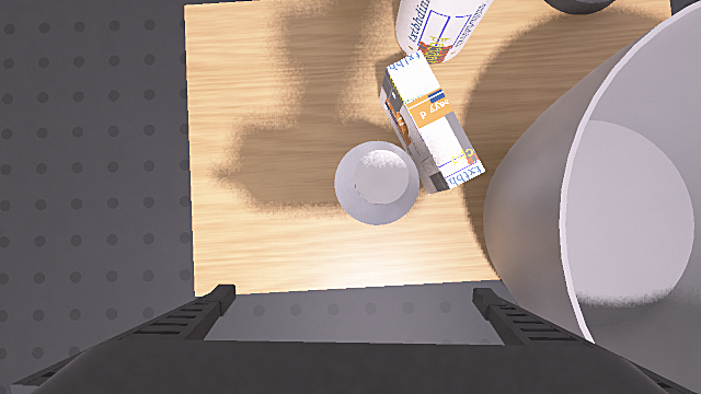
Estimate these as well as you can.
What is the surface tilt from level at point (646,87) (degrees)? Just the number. 79
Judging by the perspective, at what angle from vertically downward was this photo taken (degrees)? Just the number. 3
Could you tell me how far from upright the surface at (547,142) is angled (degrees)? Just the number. 5
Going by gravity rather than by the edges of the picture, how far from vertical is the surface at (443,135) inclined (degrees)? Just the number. 90
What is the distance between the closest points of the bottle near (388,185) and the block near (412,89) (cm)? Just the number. 1.6
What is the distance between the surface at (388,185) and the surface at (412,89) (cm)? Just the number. 9.1
